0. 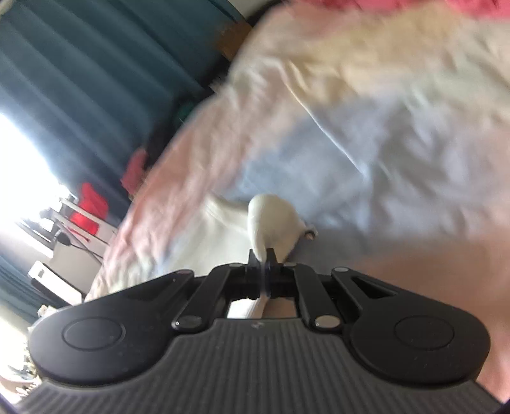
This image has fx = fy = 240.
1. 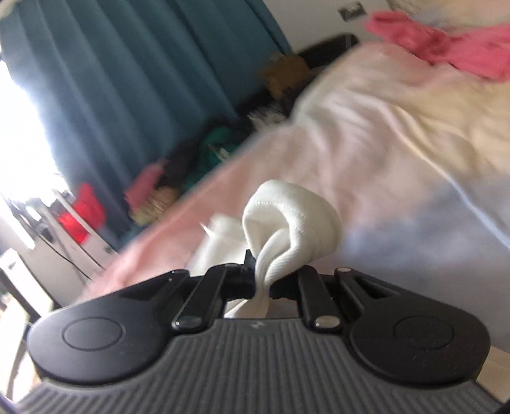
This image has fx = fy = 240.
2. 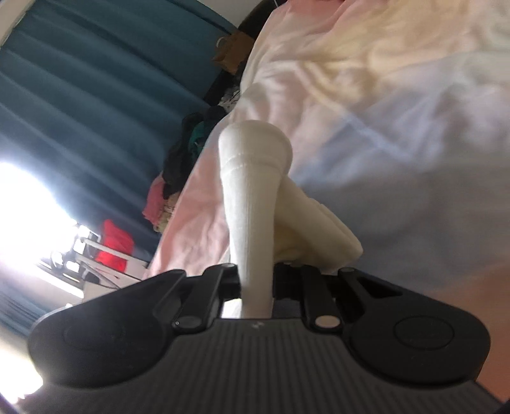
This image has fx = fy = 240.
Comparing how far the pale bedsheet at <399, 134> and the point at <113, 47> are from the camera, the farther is the point at <113, 47>.
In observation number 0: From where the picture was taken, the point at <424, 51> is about 0.218 m away.
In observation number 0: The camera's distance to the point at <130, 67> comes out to 1.179 m.
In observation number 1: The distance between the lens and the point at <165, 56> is 1.133 m.
